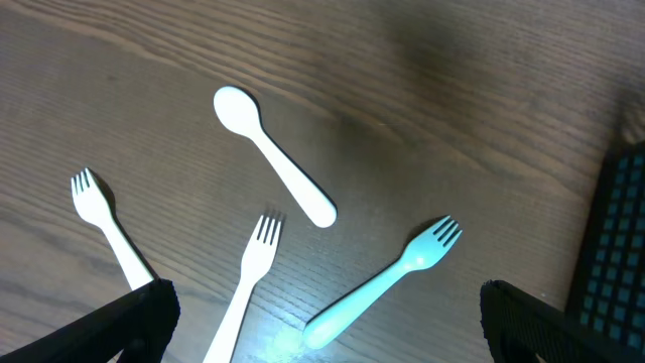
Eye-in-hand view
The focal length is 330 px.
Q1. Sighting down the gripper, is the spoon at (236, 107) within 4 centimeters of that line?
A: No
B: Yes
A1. A

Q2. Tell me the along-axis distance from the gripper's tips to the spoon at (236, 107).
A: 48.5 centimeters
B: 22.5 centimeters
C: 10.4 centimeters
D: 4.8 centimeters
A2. B

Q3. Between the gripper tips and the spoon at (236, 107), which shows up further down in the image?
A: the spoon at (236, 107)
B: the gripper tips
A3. B

